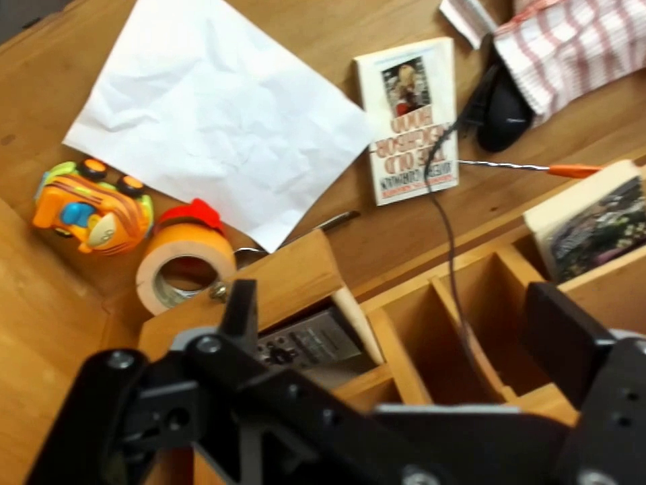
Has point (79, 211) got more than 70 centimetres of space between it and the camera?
nope
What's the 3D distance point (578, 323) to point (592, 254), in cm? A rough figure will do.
44 centimetres
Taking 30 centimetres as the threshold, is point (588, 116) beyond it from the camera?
yep
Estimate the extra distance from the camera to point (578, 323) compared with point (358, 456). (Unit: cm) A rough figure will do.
6 centimetres
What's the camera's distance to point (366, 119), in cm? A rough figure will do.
57 centimetres
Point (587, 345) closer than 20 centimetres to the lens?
yep
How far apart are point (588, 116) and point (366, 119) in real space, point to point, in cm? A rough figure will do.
29 centimetres
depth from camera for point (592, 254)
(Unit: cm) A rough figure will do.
52 centimetres
